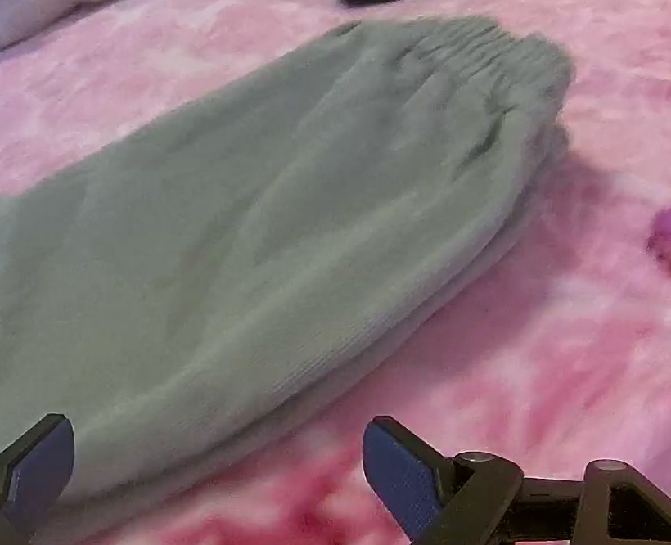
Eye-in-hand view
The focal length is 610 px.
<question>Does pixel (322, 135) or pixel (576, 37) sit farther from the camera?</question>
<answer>pixel (576, 37)</answer>
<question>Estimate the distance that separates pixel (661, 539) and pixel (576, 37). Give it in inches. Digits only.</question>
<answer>19.2</answer>
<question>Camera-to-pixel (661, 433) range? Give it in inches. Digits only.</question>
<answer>8.6</answer>
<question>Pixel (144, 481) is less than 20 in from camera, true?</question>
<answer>Yes.</answer>
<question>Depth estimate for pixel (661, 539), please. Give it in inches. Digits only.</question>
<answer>2.9</answer>
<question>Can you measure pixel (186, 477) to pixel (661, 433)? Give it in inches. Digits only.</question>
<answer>7.5</answer>
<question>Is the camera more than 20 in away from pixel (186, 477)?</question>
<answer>No.</answer>
